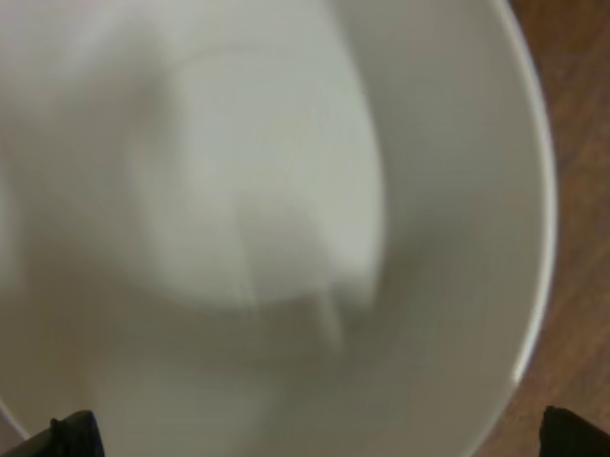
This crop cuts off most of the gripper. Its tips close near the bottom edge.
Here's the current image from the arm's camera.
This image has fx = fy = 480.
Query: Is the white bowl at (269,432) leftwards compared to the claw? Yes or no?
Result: yes
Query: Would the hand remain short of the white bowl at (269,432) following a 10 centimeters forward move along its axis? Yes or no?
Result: no
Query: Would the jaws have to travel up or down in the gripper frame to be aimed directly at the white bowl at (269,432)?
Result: down
